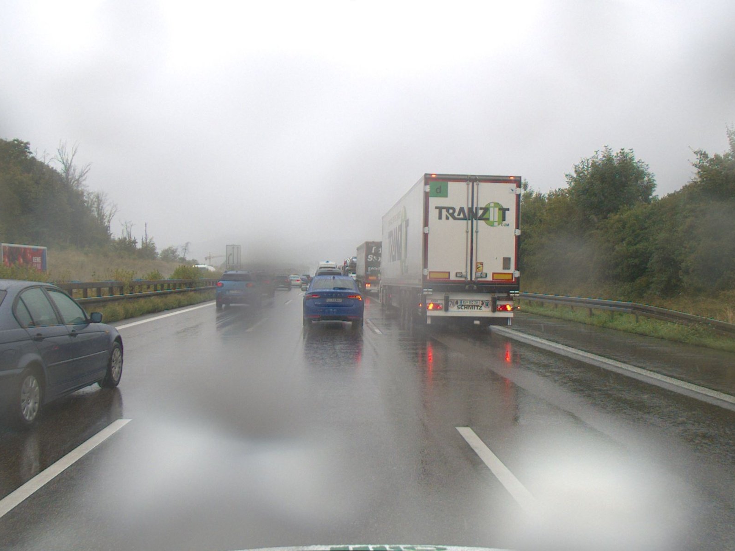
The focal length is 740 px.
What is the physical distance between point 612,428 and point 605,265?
94.7 ft

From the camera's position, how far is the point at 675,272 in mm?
27964

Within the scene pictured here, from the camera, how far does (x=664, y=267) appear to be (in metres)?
28.2

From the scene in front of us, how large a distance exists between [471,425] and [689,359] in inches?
533

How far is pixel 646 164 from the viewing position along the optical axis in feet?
123

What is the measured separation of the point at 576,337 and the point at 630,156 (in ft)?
68.3

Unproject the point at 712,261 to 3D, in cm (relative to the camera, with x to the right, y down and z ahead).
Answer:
(1174, -46, 2556)

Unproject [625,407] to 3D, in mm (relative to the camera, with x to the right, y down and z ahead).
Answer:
(3034, 1481, 8789)

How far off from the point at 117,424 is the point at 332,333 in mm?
12924

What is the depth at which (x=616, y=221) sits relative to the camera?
34349mm

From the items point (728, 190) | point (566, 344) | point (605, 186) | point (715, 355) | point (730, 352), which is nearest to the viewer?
point (730, 352)

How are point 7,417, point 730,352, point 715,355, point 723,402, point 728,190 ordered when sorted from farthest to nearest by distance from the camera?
point 728,190 > point 715,355 > point 730,352 > point 723,402 > point 7,417

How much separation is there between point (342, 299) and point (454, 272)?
3.24m

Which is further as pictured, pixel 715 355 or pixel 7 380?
pixel 715 355

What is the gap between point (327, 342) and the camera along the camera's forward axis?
2042 cm

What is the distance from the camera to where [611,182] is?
120 feet

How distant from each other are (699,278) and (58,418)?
79.1 feet

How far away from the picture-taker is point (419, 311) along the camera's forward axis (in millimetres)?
19504

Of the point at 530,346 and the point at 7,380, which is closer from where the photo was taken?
the point at 7,380

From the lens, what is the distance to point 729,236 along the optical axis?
2478 cm

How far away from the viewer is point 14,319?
6.35 m

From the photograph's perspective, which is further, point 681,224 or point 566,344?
point 681,224

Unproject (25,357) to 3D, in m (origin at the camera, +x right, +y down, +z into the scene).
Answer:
(-3.20, 0.73, 6.87)
